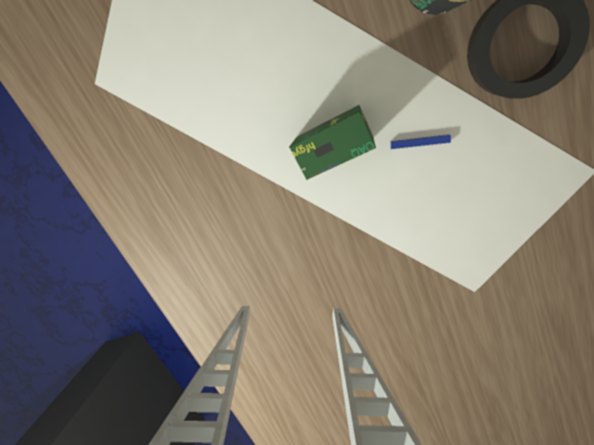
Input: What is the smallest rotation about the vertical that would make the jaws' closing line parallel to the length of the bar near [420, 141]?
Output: 10°
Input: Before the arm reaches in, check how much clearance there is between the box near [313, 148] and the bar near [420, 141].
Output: 0.8 inches
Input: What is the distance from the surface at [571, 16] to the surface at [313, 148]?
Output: 11.3 inches
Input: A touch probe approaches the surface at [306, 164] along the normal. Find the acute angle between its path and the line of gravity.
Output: 0°
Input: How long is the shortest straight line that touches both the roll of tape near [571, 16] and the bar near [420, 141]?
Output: 2.4 inches
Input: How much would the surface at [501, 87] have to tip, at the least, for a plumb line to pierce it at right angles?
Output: 0°
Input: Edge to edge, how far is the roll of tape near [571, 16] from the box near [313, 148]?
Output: 5.0 inches
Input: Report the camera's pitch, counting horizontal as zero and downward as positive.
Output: 63°
